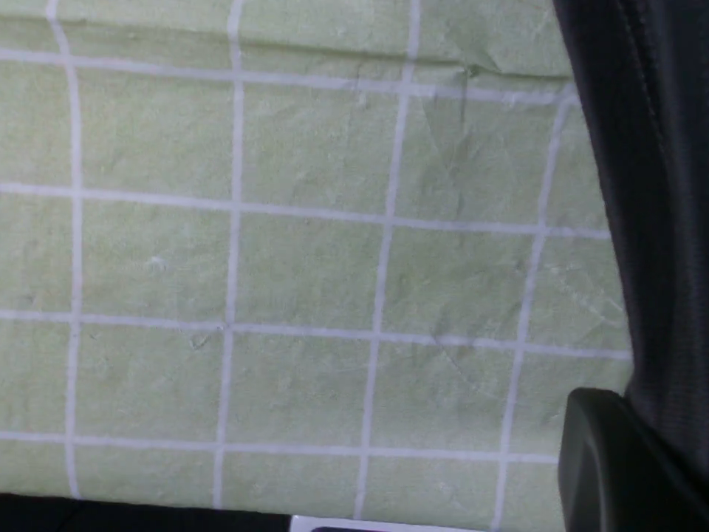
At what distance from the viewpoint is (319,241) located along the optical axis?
21.0 cm

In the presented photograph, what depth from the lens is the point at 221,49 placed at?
0.20 meters

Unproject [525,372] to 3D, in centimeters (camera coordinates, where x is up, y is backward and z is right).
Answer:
(-3.6, -22.2, 5.7)

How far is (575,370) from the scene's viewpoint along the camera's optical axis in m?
0.22

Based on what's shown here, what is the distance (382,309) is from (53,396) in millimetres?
110

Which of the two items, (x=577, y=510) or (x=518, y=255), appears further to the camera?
(x=518, y=255)

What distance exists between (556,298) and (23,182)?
170 mm

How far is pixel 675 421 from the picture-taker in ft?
0.32

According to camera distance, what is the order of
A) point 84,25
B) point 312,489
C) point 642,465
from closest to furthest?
1. point 642,465
2. point 84,25
3. point 312,489

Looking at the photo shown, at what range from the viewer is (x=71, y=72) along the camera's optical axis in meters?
0.20

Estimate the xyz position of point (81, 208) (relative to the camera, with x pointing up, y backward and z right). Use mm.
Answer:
(17, -206, -83)

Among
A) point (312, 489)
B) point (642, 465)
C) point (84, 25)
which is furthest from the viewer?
point (312, 489)

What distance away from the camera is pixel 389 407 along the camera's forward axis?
222 millimetres

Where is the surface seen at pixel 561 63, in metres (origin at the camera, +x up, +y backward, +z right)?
(0.061, -0.200, 0.062)

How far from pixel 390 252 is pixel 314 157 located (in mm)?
38

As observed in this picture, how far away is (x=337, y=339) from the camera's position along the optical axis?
0.710 ft

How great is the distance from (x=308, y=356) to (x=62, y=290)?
0.261 feet

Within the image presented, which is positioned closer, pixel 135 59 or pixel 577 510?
pixel 577 510

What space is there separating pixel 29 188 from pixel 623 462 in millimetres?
183

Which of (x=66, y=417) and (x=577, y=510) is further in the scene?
(x=66, y=417)

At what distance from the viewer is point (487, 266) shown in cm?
21.4

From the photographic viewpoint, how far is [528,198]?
0.21 m
